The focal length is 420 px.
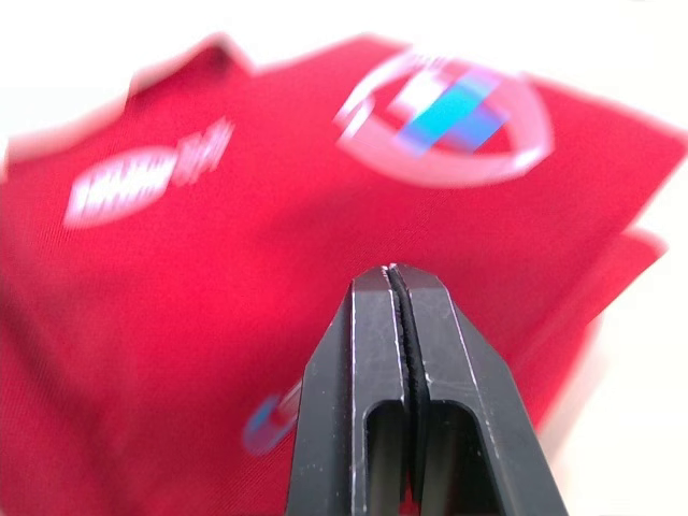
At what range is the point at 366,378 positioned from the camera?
0.06 m

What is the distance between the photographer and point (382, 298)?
0.07m

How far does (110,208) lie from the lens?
0.16m

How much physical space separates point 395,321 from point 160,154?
147 mm

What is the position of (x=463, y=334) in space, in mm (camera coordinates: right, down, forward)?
(19, 13, 67)

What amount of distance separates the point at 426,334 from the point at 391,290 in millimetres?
12

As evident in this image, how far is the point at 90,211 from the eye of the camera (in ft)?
0.53

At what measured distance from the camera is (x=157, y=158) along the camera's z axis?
17.5 centimetres

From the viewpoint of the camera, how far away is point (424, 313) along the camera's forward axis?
70mm

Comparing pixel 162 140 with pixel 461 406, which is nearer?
pixel 461 406

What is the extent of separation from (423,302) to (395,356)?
0.043ft

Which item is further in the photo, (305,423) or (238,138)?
(238,138)

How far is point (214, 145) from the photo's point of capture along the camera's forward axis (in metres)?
0.17

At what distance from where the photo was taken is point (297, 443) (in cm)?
5.5

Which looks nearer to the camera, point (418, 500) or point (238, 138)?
point (418, 500)

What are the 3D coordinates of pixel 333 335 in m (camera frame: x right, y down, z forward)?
(-0.002, 0.013, 0.069)

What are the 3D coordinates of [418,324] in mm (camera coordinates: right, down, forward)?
(12, 11, 68)

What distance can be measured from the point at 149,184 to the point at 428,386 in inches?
5.76

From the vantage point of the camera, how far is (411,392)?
61mm

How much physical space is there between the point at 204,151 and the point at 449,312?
0.459 feet
